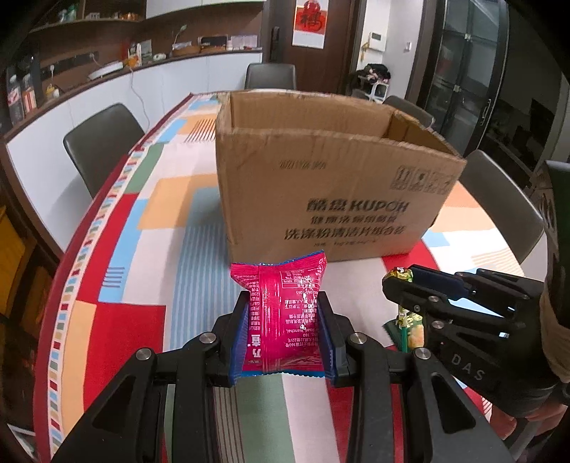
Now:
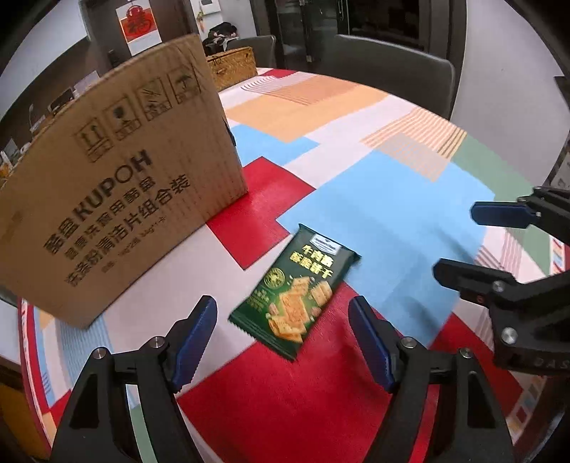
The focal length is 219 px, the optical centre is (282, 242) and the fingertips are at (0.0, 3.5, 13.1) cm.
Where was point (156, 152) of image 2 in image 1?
[411, 208]
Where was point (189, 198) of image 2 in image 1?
[392, 239]
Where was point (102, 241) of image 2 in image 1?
[340, 229]
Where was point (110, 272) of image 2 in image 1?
[316, 248]
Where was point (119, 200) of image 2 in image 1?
[375, 216]
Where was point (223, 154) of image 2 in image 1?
[423, 229]
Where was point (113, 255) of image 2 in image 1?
[332, 241]
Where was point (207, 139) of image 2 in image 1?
[427, 217]
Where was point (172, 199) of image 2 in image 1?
[388, 235]
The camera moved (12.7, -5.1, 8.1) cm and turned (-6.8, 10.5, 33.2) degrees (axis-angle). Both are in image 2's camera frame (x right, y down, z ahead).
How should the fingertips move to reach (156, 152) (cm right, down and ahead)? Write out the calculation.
Same point in image 1: (411, 208)
Lens distortion: too large to triangulate
Estimated depth ≈ 11.4 cm
Right of the camera ≈ -8.0 cm
Down from the camera ≈ -5.7 cm
From the fingertips = (right, down, depth) - fingertips = (-8.0, -5.7, 11.4) - (0.0, 3.5, 13.1) = (-8.0, -9.2, -1.7) cm
Would closing now pinch that exact spot? no
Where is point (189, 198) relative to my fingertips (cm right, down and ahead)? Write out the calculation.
Same point in image 1: (392, 239)
Lens distortion: too large to triangulate
Estimated depth ≈ 15.7 cm
Right of the camera ≈ -7.2 cm
Down from the camera ≈ -3.4 cm
From the fingertips = (right, down, depth) - fingertips = (-7.2, -3.4, 15.7) - (0.0, 3.5, 13.1) = (-7.2, -6.9, 2.6) cm
Would closing now pinch that exact spot? no
